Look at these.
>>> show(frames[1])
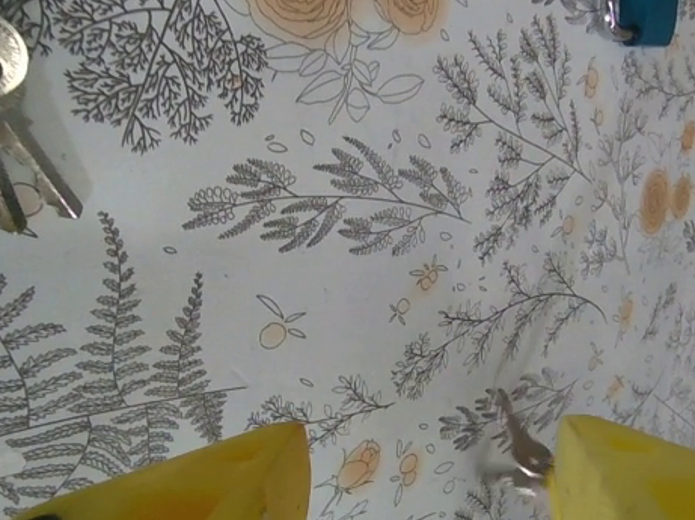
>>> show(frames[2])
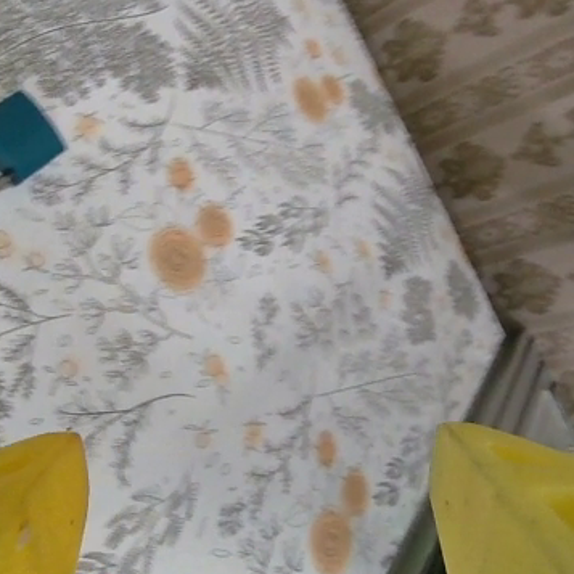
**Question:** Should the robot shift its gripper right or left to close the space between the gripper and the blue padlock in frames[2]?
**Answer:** Left.

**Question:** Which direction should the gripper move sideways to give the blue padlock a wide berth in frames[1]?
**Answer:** Left.

